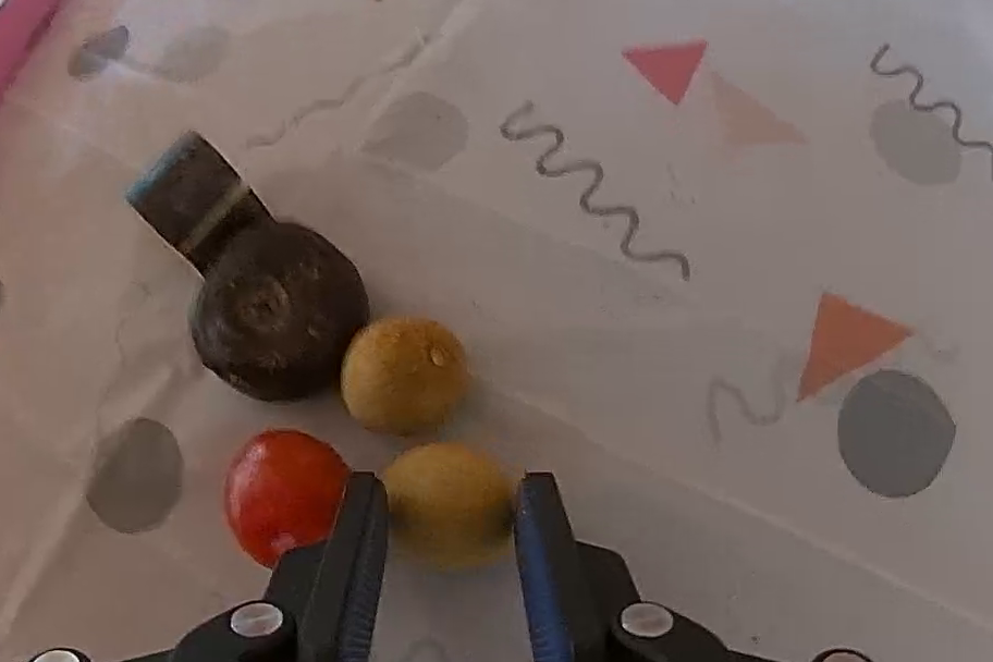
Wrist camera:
Would a gripper starting at the right edge of the image have more or less risk of hitting the red tomato seen at (285,479) than one at the left edge?
a: less
b: more
a
Scanning this photo from bottom to top, which of the red tomato seen at (285,479) or the dark round fruit seen at (279,313) do you reach last?
a: the dark round fruit
b: the red tomato
a
Reading the picture as a north-up map, is the red tomato seen at (285,479) further south than the dark round fruit seen at (279,313)?
a: yes
b: no
a
Should a rope on the dark round fruit seen at (279,313) be pulled leftwards to centre it in the frame?
a: no
b: yes
a
